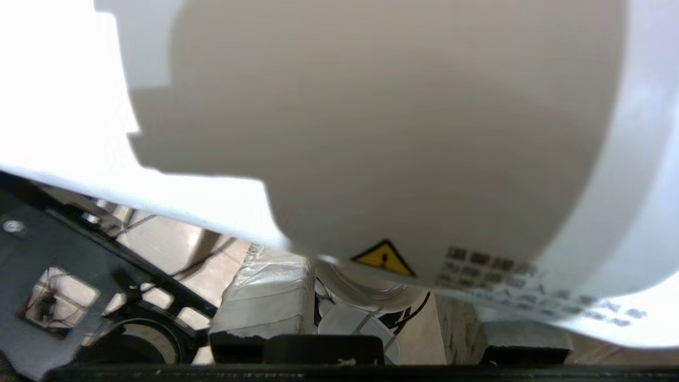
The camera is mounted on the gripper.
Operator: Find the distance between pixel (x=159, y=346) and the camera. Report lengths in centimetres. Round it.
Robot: The camera is 33cm from pixel (x=159, y=346).
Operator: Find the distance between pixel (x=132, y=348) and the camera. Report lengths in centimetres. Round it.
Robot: The camera is 32cm from pixel (x=132, y=348).
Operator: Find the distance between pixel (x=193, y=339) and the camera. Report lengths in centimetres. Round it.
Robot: The camera is 36cm from pixel (x=193, y=339).
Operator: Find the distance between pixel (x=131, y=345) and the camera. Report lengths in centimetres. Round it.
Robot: The camera is 32cm from pixel (x=131, y=345).
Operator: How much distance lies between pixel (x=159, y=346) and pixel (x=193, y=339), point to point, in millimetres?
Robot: It comes to 34mm.
